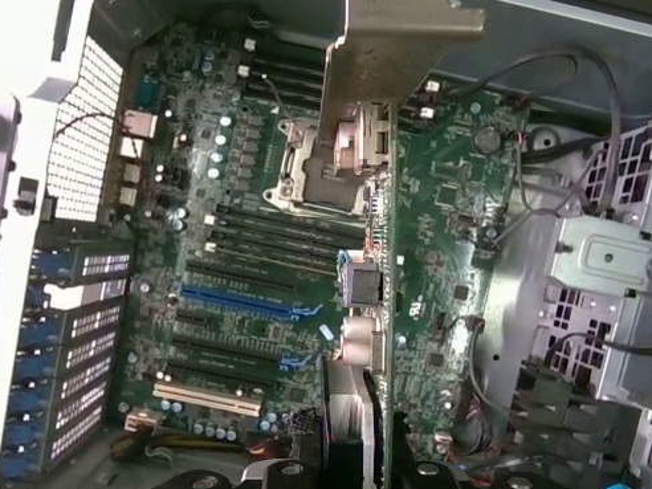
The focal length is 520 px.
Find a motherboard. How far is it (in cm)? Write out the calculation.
Location: (236, 309)
Edge pixels: (115, 210), (487, 291)
Size in pixels = √((487 − 115)² + (291 − 210)²) = 381 px
Actual size ≈ 30.5 cm
Distance = focal length × actual size ÷ size in pixels = 520 × 30.5 ÷ 381 = 41.6 cm
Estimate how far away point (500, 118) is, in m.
0.419
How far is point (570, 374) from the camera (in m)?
0.395
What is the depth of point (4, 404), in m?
0.274
